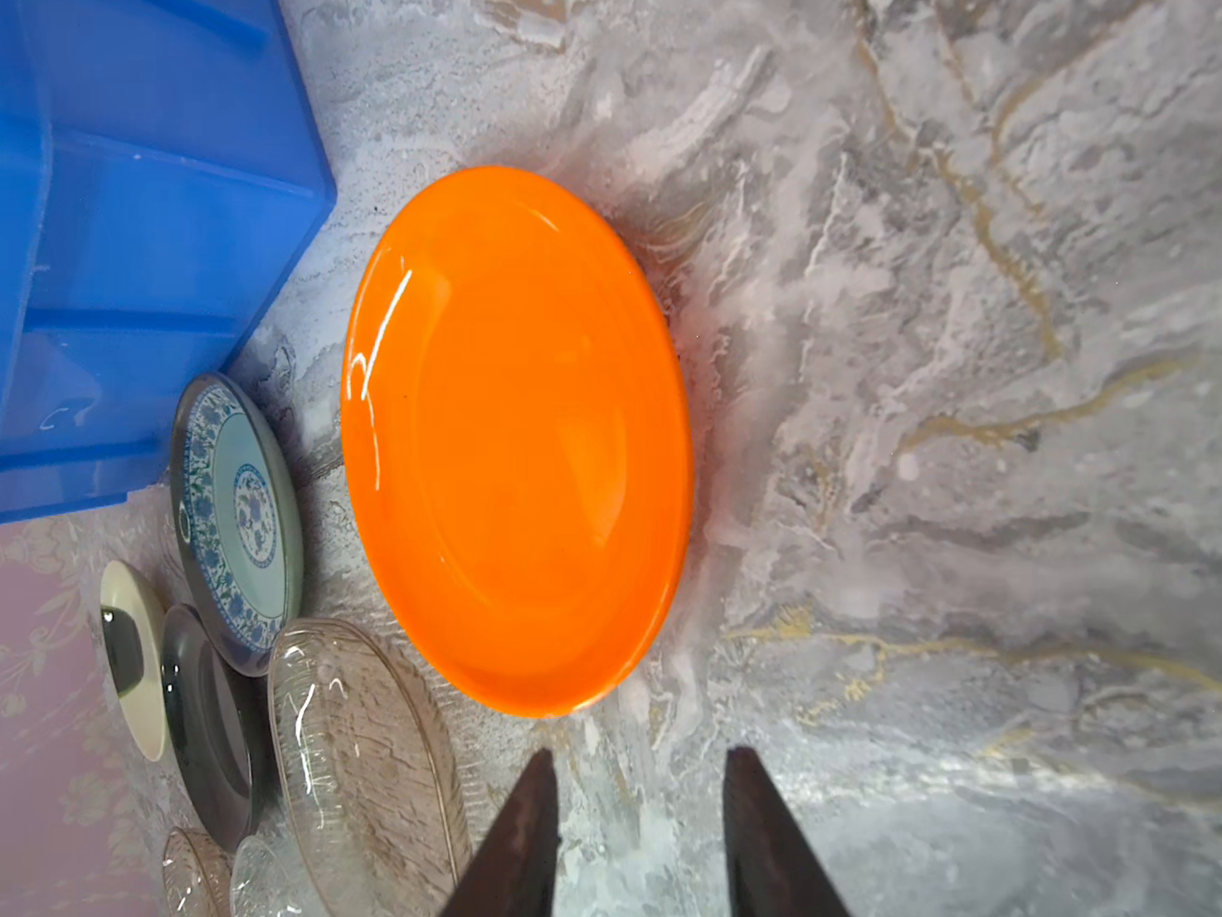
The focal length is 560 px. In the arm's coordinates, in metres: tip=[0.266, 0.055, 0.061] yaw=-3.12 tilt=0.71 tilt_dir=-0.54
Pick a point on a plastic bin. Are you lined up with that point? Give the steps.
Plastic bin: pixel (111, 189)
Where the gripper would land if lowered straight down: (768, 661)
Gap right in the picture ≈ -0.191 m
Gap up in the picture ≈ 0.122 m
Picture right, in the arm's axes = (cos(yaw), sin(yaw)) = (cos(-3.12), sin(-3.12)) = (-1.000, -0.022)
Picture up, in the arm's axes = (-sin(yaw), cos(yaw)) = (0.022, -1.000)
Move = gap right * picture right + gap up * picture up = -0.191 * (-1.000, -0.022) + 0.122 * (0.022, -1.000) = (0.194, -0.118) m
Goal = tip + move = (0.266, 0.055) + (0.194, -0.118) = (0.460, -0.063) m
Length of the move = sqrt(0.194^2 + (-0.118)^2) = 0.227 m
Lined up (within 0.02 m)? 0.227 >= 0.02, so no
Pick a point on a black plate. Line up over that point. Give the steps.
Black plate: pixel (216, 708)
Where the gripper would land if lowered straight down: (768, 661)
Gap right in the picture ≈ -0.377 m
Gap up in the picture ≈ -0.128 m
Picture right, in the arm's axes = (cos(yaw), sin(yaw)) = (cos(-3.12), sin(-3.12)) = (-1.000, -0.022)
Picture up, in the arm's axes = (-sin(yaw), cos(yaw)) = (0.022, -1.000)
Move = gap right * picture right + gap up * picture up = -0.377 * (-1.000, -0.022) + (-0.128) * (0.022, -1.000) = (0.374, 0.136) m
Goal = tip + move = (0.266, 0.055) + (0.374, 0.136) = (0.640, 0.191) m
Length of the move = sqrt(0.374^2 + 0.136^2) = 0.398 m
Lined up already (within 0.02 m)? 0.398 >= 0.02, so no
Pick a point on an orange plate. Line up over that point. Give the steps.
Orange plate: pixel (514, 414)
Where the gripper would land if lowered straight down: (768, 661)
Gap right in the picture ≈ -0.086 m
Gap up in the picture ≈ 0.057 m
Picture right, in the arm's axes = (cos(yaw), sin(yaw)) = (cos(-3.12), sin(-3.12)) = (-1.000, -0.022)
Picture up, in the arm's axes = (-sin(yaw), cos(yaw)) = (0.022, -1.000)
Move = gap right * picture right + gap up * picture up = -0.086 * (-1.000, -0.022) + 0.057 * (0.022, -1.000) = (0.087, -0.055) m
Goal = tip + move = (0.266, 0.055) + (0.087, -0.055) = (0.353, 0.000) m
Length of the move = sqrt(0.087^2 + (-0.055)^2) = 0.103 m
Lined up already (within 0.02 m)? 0.103 >= 0.02, so no
